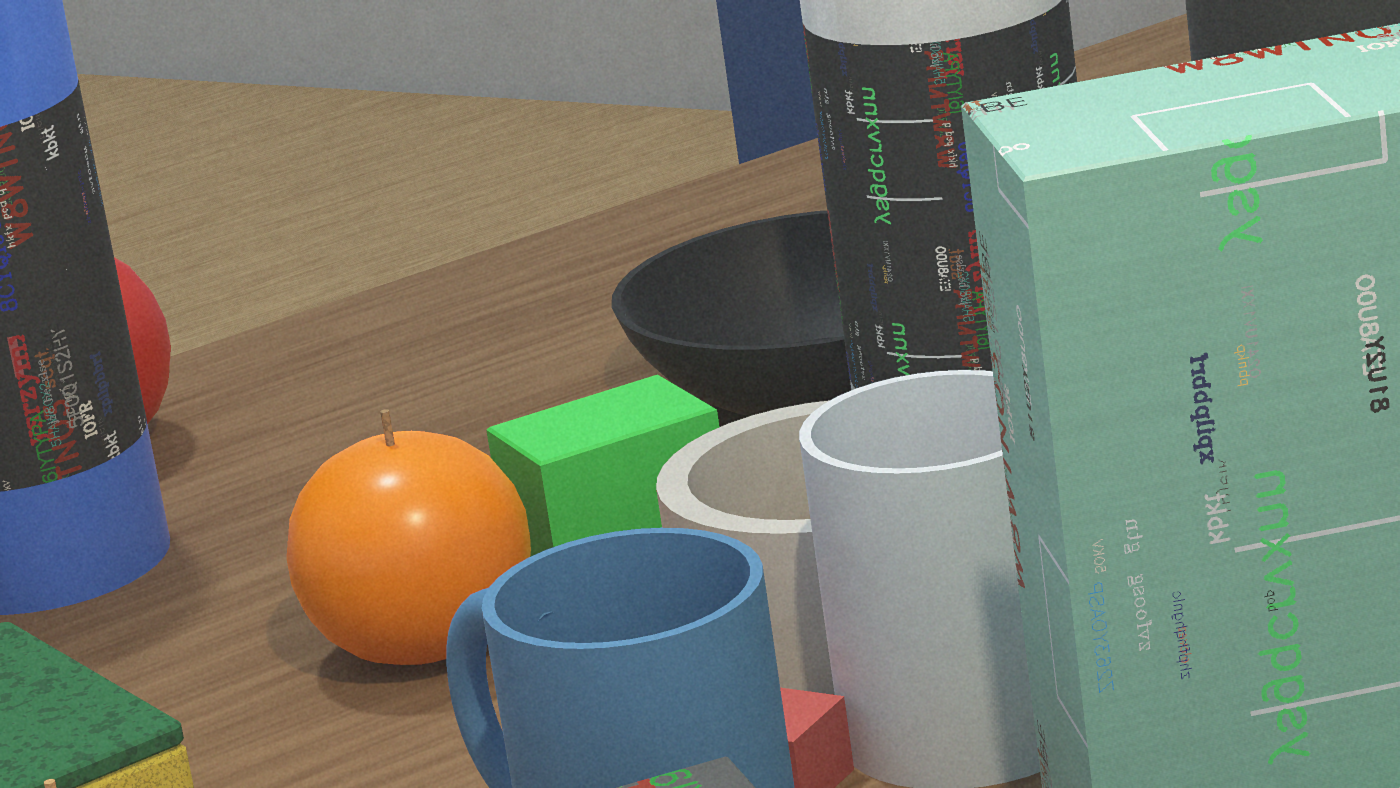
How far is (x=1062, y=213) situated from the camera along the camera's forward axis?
848mm

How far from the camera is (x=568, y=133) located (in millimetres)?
4436

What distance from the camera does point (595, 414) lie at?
3.913ft

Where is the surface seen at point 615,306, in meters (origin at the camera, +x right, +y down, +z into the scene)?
(-0.027, -0.028, 1.298)

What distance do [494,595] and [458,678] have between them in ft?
0.182

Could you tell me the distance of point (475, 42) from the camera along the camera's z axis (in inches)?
180.51

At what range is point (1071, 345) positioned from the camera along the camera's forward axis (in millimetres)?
859

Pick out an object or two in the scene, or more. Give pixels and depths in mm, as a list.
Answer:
- mug (921, 580): 1019 mm

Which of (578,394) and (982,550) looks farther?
(578,394)

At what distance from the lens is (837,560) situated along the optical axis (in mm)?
1032

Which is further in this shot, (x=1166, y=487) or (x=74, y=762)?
(x=74, y=762)

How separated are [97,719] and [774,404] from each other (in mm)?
289

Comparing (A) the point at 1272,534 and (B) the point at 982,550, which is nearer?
(A) the point at 1272,534

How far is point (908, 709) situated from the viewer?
1035mm

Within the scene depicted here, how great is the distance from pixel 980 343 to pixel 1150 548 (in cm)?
29.0

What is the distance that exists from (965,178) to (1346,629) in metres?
0.285

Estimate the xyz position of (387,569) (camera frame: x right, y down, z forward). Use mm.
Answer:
(-86, 48, 1120)

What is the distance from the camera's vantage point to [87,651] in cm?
119.7
